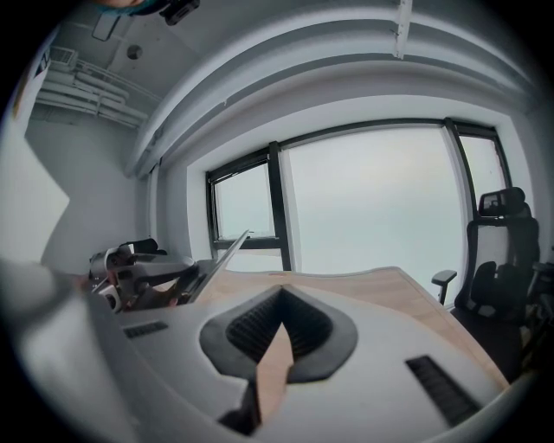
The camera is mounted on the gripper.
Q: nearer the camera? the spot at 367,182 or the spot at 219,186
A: Weighing the spot at 367,182 against the spot at 219,186 for camera distance, the nearer is the spot at 367,182.
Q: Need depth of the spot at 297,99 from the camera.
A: The spot at 297,99 sits 73.3 centimetres from the camera.
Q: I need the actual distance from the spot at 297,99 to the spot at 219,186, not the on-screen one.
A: The 3D distance between the spot at 297,99 and the spot at 219,186 comes to 122.2 centimetres.
